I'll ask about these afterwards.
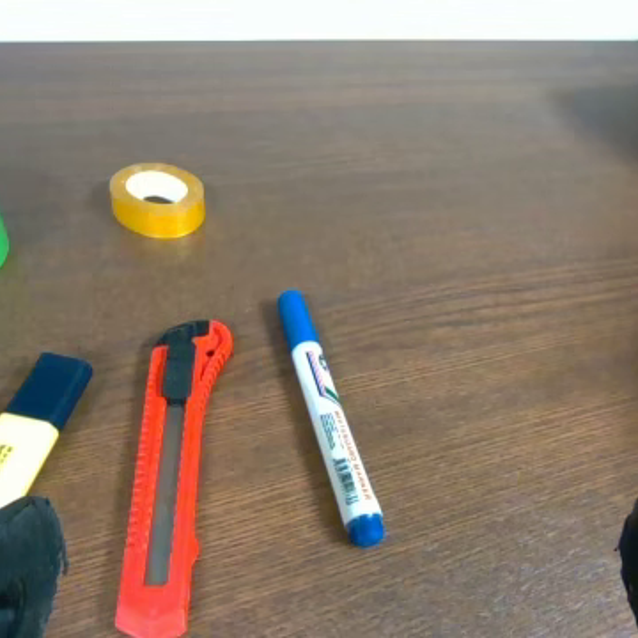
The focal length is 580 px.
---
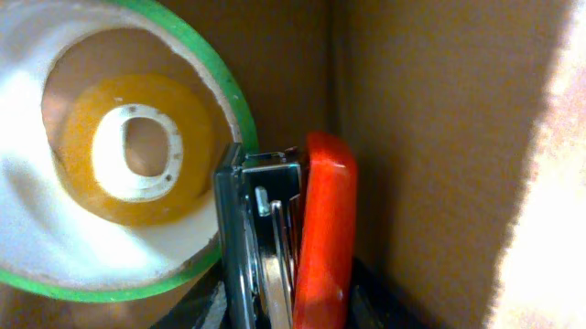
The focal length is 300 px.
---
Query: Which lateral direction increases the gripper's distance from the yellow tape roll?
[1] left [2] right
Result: [2] right
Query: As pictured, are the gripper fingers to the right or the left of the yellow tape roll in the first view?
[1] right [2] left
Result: [1] right
